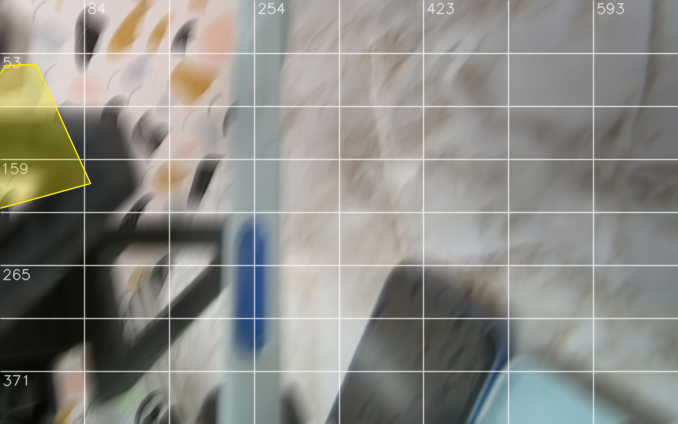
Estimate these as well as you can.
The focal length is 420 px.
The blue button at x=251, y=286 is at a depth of 2.9 inches.
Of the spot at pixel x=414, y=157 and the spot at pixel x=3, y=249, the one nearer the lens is the spot at pixel x=3, y=249.
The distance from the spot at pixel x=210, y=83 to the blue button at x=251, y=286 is 19.1 inches.
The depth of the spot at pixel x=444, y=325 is 9.1 inches.
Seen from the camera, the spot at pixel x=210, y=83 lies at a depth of 19.9 inches.
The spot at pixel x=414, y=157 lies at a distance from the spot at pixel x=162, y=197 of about 14.9 inches.
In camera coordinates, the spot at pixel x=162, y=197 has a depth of 20.9 inches.
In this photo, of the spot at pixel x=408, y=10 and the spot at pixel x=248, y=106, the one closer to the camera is the spot at pixel x=248, y=106.
